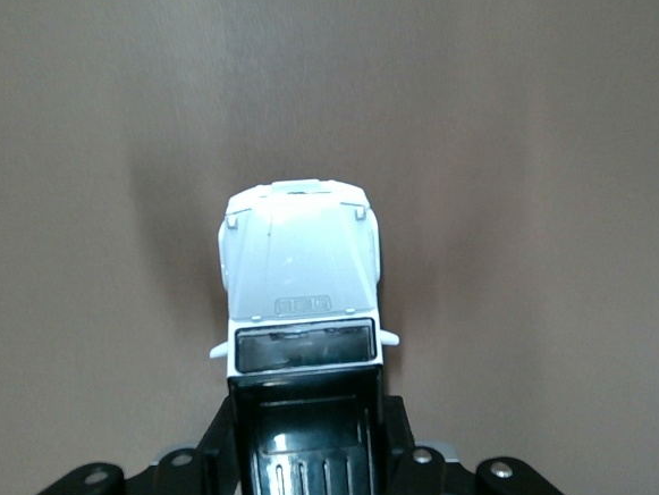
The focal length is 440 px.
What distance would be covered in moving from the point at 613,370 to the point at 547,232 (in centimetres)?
6.7

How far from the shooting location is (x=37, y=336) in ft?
0.539

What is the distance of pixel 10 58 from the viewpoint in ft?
0.493

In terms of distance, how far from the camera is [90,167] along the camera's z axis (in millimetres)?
157

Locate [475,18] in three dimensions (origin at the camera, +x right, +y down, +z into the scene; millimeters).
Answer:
(52, -82, 155)

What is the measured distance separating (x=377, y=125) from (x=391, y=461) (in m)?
0.110

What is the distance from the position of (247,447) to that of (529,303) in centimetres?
11.8

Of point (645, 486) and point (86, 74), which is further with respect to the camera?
point (645, 486)

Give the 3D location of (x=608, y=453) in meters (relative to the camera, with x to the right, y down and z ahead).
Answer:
(0.121, 0.089, 0.184)

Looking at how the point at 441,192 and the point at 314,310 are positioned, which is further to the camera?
the point at 441,192

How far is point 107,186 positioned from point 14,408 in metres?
0.092

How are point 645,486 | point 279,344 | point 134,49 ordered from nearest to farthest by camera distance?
1. point 279,344
2. point 134,49
3. point 645,486

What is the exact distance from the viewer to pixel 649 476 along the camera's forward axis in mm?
187

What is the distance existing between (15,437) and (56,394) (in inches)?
0.93

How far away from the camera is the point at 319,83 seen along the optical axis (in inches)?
6.14

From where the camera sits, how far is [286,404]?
0.415ft

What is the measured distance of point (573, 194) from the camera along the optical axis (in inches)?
6.56

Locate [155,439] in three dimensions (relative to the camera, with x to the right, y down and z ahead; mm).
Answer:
(-68, 76, 173)

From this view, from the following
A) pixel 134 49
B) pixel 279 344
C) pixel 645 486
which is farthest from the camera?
pixel 645 486

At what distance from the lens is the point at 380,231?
165 millimetres

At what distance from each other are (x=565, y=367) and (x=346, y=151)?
125mm

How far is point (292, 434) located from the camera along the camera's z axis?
0.126m

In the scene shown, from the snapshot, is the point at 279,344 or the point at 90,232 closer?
the point at 279,344
